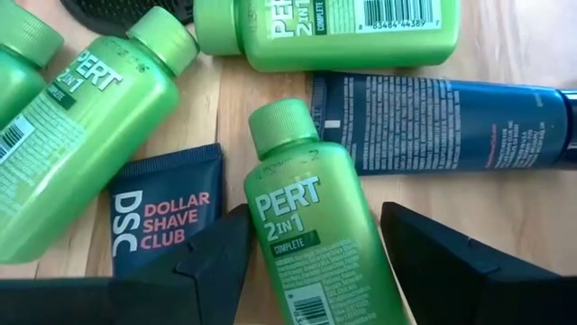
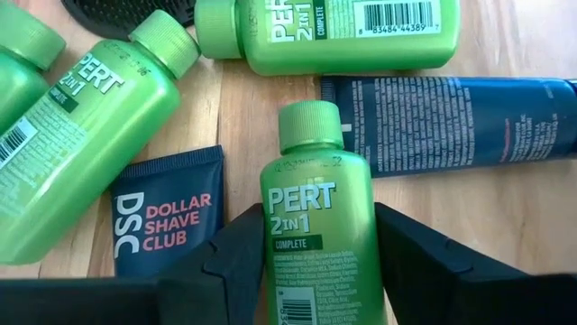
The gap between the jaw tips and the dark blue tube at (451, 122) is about 56 mm.
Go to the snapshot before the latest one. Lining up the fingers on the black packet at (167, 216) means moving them 57 mm left and 0 mm down.
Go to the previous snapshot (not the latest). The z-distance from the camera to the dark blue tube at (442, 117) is 103 mm.
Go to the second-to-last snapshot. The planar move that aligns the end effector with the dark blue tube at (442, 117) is 41 mm right and 34 mm up.
